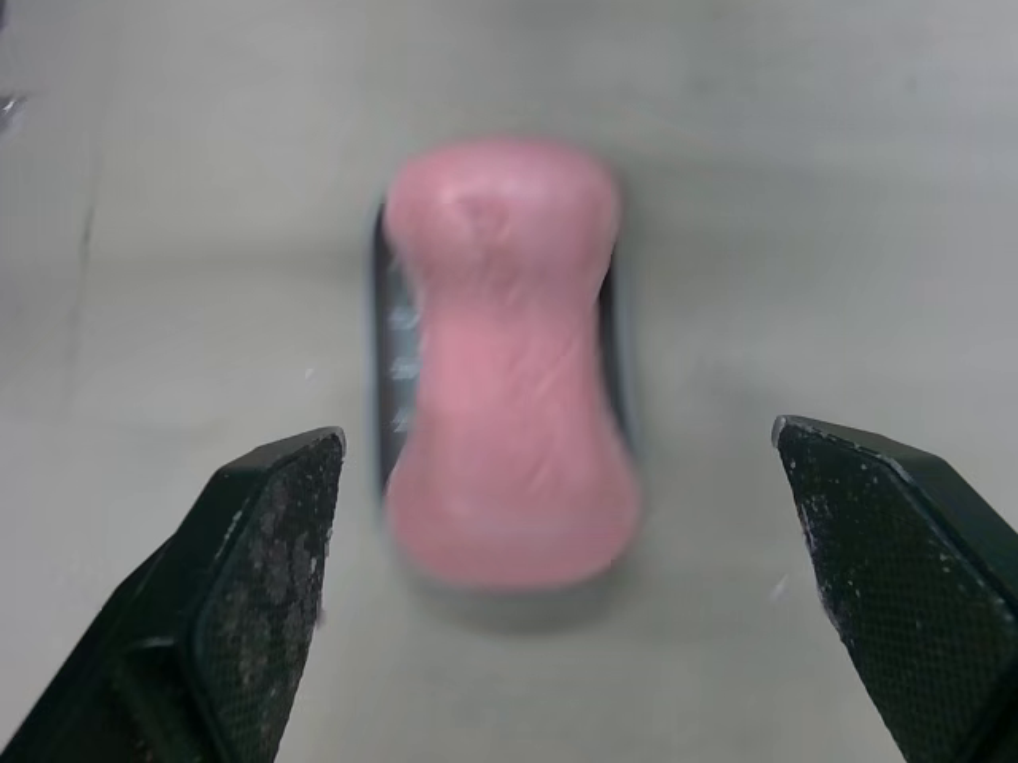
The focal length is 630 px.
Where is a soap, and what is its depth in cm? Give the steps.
Pixel: (506, 358)
Edges: (487, 139), (519, 590)
Apparent span = sqrt((519 - 487)^2 + (590 - 139)^2) = 452 px
Actual span ≈ 9.1 cm
Distance = focal length * actual span / apparent span = 630 * 9.1 / 452 = 12.7 cm
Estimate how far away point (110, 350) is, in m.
0.144
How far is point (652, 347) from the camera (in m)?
0.147
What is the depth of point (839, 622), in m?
0.082
